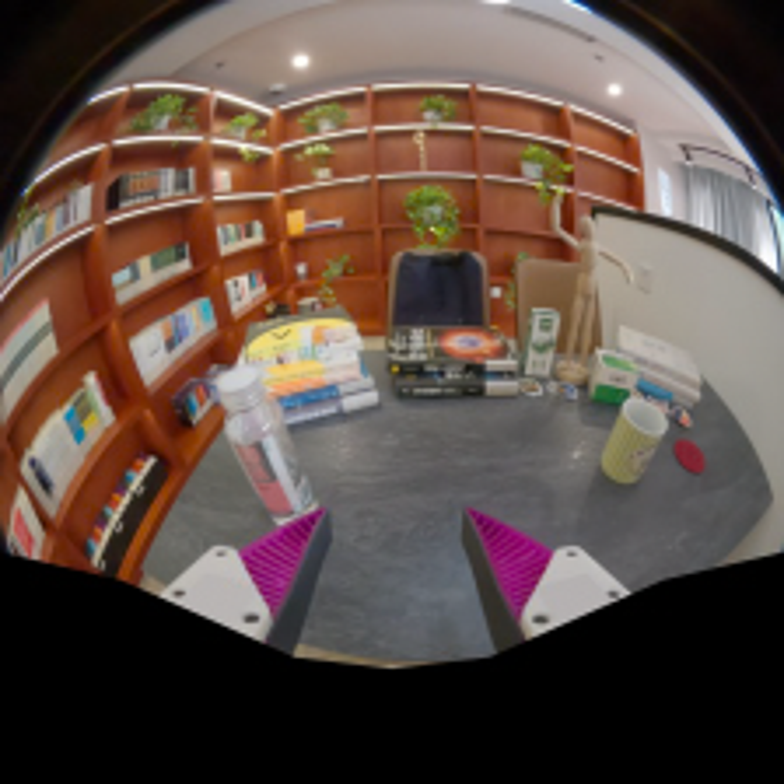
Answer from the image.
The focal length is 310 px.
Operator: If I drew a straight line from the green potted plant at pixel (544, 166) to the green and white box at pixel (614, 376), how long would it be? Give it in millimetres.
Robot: 2136
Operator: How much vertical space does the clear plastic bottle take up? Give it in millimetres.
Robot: 192
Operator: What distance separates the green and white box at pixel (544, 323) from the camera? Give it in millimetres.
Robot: 494
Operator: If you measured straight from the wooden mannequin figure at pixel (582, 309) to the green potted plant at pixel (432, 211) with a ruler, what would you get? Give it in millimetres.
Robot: 1894
